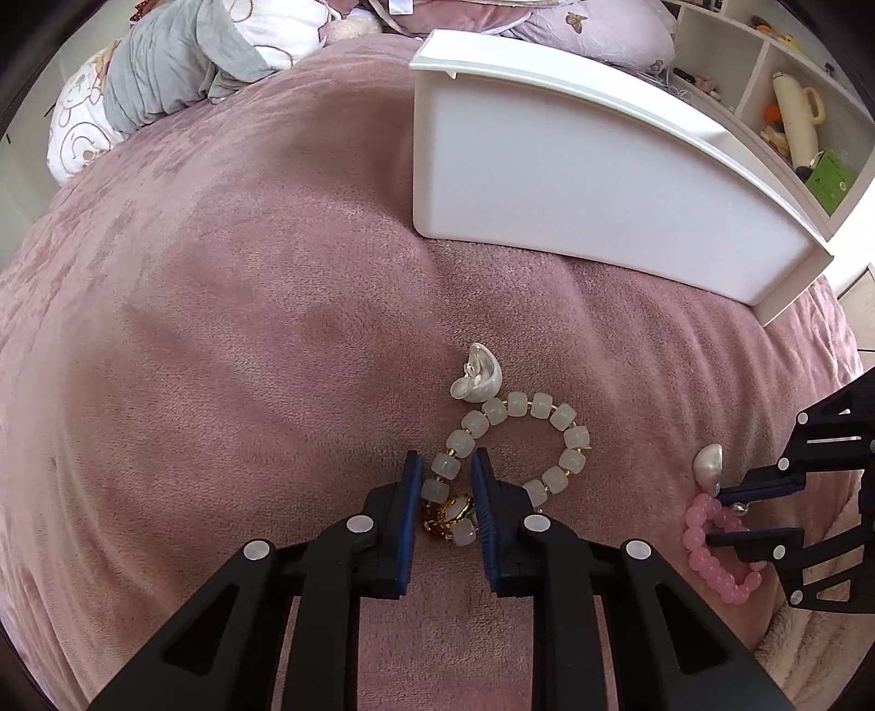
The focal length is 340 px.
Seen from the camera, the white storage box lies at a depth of 11.9 cm.
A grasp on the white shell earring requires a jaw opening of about 1.6 cm.
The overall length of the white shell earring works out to 2.3 cm.
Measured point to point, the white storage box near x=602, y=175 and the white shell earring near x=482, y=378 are 10.8 cm apart.
